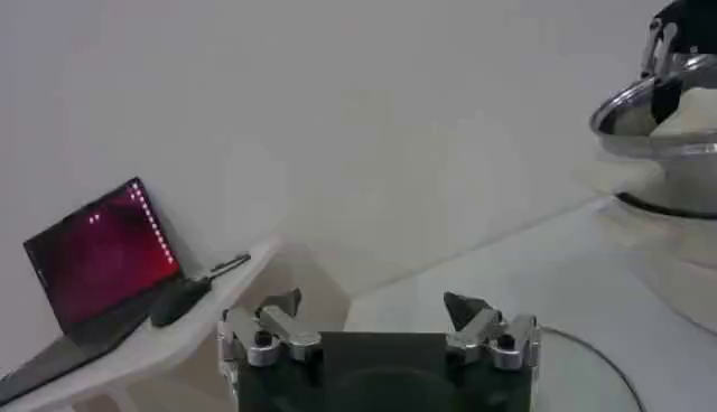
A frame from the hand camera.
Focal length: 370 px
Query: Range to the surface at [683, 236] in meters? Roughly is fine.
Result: 0.31
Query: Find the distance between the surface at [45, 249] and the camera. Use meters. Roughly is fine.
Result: 0.85
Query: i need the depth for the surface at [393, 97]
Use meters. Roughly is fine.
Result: 0.68
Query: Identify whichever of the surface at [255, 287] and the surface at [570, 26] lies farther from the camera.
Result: surface at [255, 287]
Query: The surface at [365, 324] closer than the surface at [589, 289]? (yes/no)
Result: No
